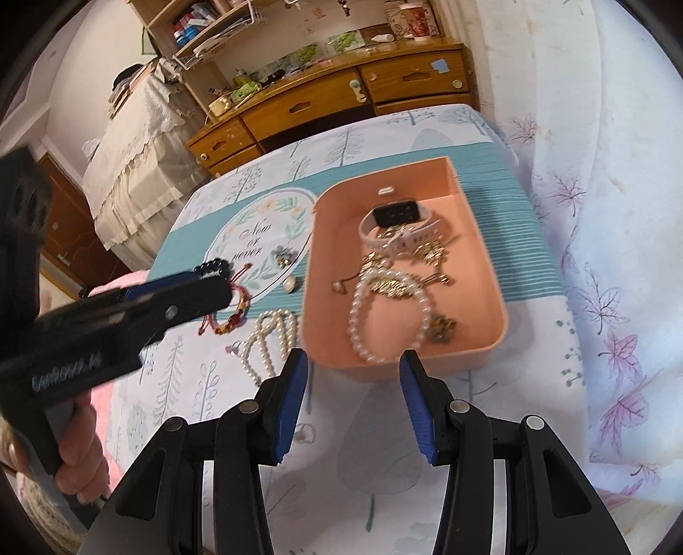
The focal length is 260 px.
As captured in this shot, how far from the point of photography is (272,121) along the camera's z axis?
81.4 centimetres

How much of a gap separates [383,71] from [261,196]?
0.64 meters

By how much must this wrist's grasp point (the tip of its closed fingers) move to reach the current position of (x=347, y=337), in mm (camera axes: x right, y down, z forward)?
(-5, -2, 78)

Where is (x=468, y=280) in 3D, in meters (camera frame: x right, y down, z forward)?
(0.092, -0.011, 0.194)

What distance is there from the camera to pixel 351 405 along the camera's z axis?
18.1cm

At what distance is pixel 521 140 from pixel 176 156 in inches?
55.67

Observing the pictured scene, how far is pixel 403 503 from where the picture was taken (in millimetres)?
131

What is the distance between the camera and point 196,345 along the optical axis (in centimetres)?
27.5

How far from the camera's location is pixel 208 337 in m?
0.27

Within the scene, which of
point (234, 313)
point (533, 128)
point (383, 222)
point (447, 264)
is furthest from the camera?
point (533, 128)

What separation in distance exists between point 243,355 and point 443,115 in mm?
454

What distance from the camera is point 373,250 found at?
9.54 inches

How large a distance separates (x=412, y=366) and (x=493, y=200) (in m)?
0.21

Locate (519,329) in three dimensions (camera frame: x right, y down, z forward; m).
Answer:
(0.121, 0.025, 0.161)

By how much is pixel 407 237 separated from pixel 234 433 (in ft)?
0.60

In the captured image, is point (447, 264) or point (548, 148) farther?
point (548, 148)

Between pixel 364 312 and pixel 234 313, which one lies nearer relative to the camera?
pixel 364 312

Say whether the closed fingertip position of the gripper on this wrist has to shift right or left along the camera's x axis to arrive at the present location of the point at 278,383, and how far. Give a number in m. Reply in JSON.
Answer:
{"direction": "left", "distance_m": 0.028}

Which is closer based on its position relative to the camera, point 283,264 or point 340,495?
point 340,495

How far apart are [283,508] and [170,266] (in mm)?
451

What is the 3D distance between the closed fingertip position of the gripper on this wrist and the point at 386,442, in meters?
0.08

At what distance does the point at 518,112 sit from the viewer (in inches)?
15.67

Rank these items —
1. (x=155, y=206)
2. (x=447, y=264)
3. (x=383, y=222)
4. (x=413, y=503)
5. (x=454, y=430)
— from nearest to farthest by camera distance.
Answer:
(x=454, y=430) < (x=413, y=503) < (x=447, y=264) < (x=383, y=222) < (x=155, y=206)

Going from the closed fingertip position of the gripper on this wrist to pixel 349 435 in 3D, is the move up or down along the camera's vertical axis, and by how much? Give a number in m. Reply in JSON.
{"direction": "down", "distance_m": 0.066}

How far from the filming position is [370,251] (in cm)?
24.3

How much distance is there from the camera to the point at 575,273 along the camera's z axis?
10.70 inches

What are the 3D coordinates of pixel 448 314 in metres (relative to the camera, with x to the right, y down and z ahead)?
(0.072, 0.015, 0.187)
